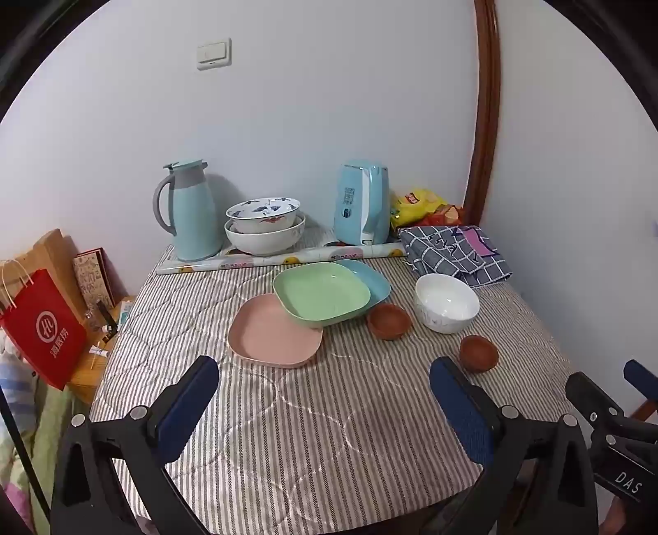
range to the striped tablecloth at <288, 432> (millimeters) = 268
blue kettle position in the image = <364, 204>
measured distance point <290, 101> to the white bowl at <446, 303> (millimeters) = 593
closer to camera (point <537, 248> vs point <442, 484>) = point <442, 484>
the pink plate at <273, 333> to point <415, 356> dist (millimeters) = 225
